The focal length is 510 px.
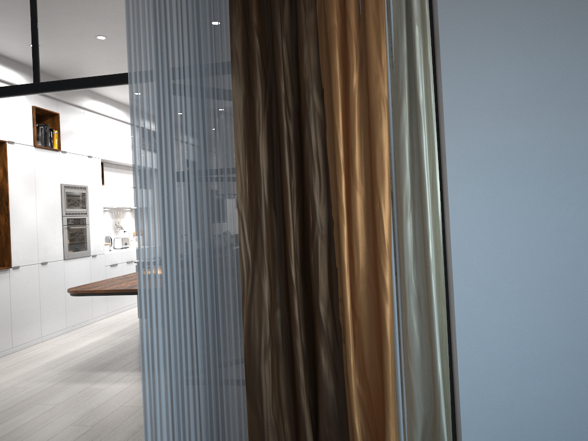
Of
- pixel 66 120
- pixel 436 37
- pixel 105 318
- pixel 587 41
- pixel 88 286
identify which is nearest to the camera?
pixel 587 41

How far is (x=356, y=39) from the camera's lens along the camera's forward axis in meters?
2.09

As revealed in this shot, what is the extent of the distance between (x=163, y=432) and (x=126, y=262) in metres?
6.35

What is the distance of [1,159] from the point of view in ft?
18.9

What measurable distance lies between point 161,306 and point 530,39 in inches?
75.8

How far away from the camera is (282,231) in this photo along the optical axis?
2.11 meters

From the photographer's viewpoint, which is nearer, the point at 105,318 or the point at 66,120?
the point at 66,120

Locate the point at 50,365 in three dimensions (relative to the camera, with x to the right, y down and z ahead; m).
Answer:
(-2.44, 1.59, 5.12)

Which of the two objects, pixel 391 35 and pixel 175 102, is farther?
pixel 175 102

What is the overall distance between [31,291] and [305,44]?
17.5 ft

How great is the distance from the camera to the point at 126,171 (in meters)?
8.83

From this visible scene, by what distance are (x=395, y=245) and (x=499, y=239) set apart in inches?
16.4

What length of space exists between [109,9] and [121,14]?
72mm

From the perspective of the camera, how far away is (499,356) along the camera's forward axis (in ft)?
6.75

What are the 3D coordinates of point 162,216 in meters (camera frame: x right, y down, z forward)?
(-0.59, 0.04, 2.28)

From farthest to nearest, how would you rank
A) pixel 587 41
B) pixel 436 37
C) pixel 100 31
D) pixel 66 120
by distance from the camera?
pixel 66 120 > pixel 100 31 > pixel 436 37 > pixel 587 41

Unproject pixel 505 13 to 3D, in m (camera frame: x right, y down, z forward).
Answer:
(0.86, -0.79, 2.06)

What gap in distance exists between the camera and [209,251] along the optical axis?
7.37ft

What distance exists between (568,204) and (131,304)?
7539 millimetres

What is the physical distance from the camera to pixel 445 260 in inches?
90.6

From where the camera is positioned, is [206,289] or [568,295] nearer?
[568,295]

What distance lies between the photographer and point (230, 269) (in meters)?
2.21

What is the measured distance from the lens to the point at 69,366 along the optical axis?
506 centimetres
